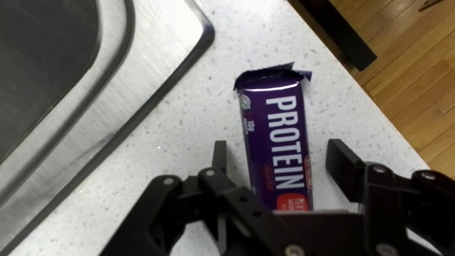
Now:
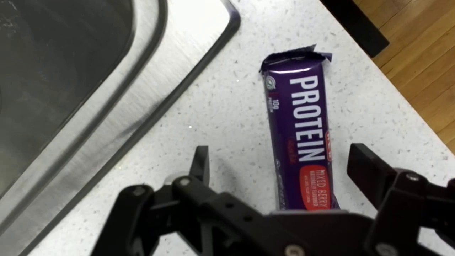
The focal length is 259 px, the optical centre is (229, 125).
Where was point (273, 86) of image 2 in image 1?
[248, 106]
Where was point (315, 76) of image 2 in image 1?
[293, 97]
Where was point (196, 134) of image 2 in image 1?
[165, 156]
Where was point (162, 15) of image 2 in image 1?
[129, 25]
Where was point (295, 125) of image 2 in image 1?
[271, 149]
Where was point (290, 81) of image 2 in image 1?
[267, 102]
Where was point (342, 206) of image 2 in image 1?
hidden
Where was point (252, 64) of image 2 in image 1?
[227, 80]
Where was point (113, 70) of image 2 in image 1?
[75, 84]
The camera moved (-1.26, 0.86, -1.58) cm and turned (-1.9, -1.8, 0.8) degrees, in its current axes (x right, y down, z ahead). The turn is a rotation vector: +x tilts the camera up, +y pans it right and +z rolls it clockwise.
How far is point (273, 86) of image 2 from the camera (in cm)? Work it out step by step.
In image 1: (248, 106)
Lens distortion: small
With the camera's turn undone = (248, 106) rotated by (1.9, 1.8, -0.8) degrees = (256, 97)
Shift in x = 256 − 273 = -17 px
Pixels from centre = 256 − 229 = 27 px
Depth = (focal length × move right − pixels from centre × move ahead) ÷ shift = (259 × (-1.26) − 27 × (-1.58)) ÷ (-17) = (-326.34 − (-42.66)) ÷ (-17) = -283.68 ÷ (-17) = 16.7 cm
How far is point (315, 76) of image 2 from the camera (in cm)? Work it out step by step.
In image 1: (293, 97)
Lens distortion: small
With the camera's turn undone = (293, 97) rotated by (1.9, 1.8, -0.8) degrees = (302, 87)
Shift in x = 302 − 315 = -13 px
Pixels from centre = 302 − 229 = 73 px
Depth = (focal length × move right − pixels from centre × move ahead) ÷ shift = (259 × (-1.26) − 73 × (-1.58)) ÷ (-13) = (-326.34 − (-115.34)) ÷ (-13) = -211 ÷ (-13) = 16.2 cm
